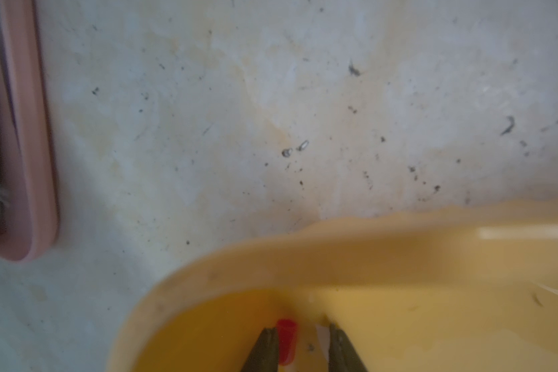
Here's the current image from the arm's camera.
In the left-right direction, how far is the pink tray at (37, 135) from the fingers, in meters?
Left: 0.140m

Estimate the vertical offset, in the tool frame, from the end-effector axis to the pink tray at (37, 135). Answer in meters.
Up: 0.066m

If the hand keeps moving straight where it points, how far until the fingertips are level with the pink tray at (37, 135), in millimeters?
63mm

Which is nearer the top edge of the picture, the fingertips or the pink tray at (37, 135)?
The pink tray at (37, 135)

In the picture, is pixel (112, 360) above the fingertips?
No

